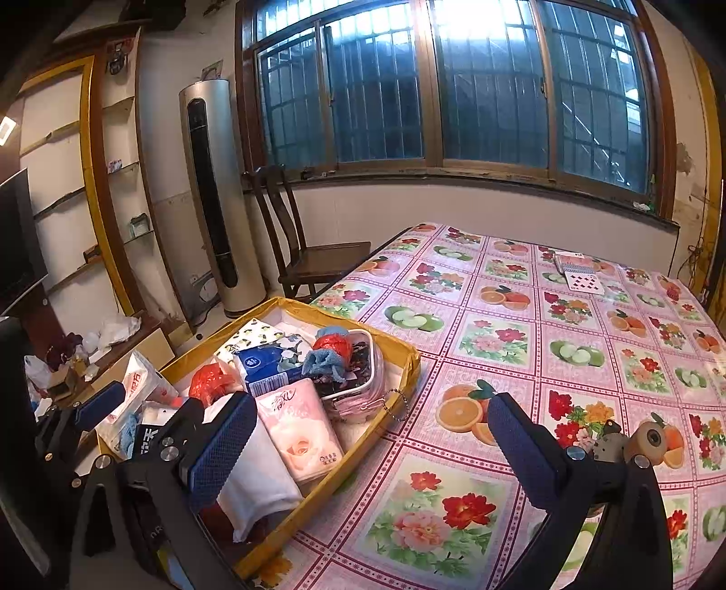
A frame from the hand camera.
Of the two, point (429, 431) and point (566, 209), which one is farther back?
point (566, 209)
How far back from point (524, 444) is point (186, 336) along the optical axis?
164.6 centimetres
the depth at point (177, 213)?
158.0 centimetres
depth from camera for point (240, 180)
160.5 centimetres
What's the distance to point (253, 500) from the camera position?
14.1 centimetres
